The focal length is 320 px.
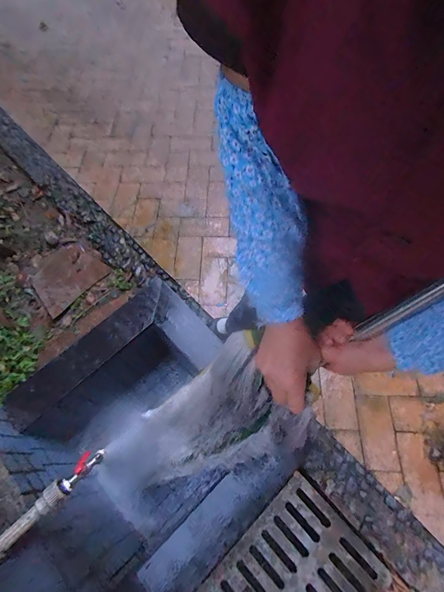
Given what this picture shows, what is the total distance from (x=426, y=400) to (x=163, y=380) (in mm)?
917

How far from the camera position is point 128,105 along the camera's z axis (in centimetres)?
187.1

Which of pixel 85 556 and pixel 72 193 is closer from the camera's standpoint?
pixel 85 556

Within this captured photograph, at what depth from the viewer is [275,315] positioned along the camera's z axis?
39.0cm

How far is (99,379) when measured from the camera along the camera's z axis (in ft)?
3.40

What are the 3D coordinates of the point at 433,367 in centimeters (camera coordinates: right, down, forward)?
(23.3, 7.9, 35.2)

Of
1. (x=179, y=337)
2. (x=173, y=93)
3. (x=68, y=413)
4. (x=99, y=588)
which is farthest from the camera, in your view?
(x=173, y=93)

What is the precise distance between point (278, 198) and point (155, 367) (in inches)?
37.27

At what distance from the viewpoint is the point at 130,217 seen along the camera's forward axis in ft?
4.99

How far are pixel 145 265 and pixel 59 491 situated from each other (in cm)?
96.6

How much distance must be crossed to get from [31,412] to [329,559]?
928mm

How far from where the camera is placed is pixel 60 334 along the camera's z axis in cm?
126.7

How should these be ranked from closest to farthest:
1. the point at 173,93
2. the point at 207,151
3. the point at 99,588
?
the point at 99,588 < the point at 207,151 < the point at 173,93

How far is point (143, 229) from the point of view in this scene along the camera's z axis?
1.48 metres

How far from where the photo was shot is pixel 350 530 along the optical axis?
0.96m

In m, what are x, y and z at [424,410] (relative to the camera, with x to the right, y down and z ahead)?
(0.689, 0.389, 1.090)

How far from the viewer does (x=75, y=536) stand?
2.229 feet

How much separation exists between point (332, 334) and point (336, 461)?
812 millimetres

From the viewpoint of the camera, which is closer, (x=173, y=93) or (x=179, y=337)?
(x=179, y=337)

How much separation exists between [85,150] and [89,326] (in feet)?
3.41

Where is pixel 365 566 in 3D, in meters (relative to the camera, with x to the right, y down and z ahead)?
(0.415, 0.785, 0.927)

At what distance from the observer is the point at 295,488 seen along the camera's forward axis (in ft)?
3.32
